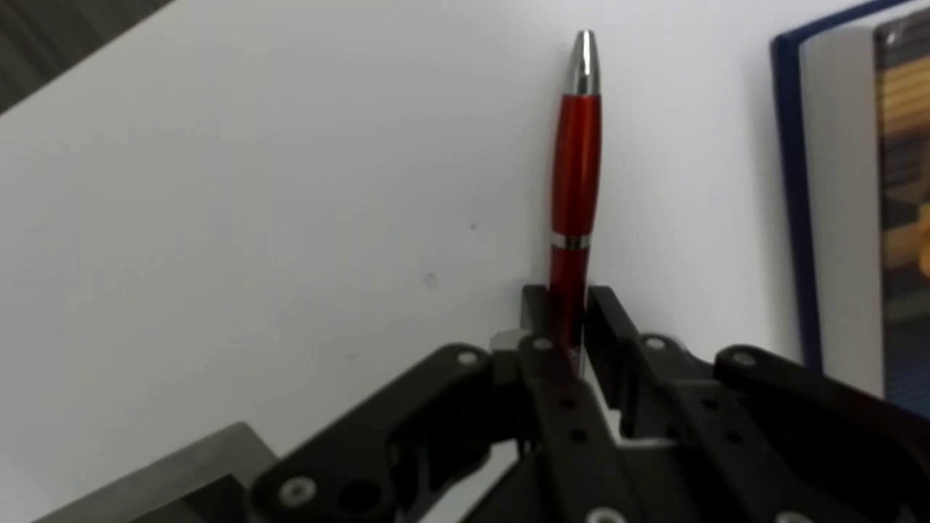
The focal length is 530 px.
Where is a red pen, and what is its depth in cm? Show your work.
Pixel: (576, 171)
Opposite edges: (552, 199), (596, 201)
Apparent size = √((596 − 552)² + (201 − 199)²) = 44 px
Actual size ≈ 1.3 cm
Depth = focal length × actual size / apparent size = 530 × 1.3 / 44 = 15.7 cm
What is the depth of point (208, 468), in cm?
20.1
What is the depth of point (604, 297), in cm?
15.7
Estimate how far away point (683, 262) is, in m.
0.182
